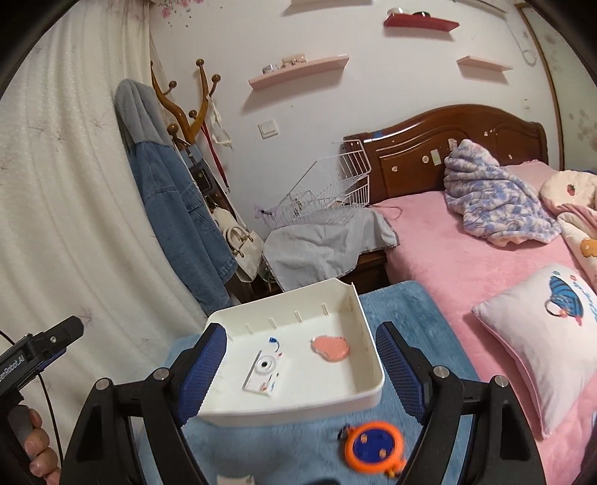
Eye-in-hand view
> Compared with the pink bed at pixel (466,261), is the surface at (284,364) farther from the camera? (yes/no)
No
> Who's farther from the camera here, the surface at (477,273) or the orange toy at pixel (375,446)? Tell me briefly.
Looks like the surface at (477,273).
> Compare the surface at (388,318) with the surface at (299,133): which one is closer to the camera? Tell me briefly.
The surface at (388,318) is closer.
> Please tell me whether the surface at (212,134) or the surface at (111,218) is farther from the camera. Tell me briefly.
The surface at (212,134).
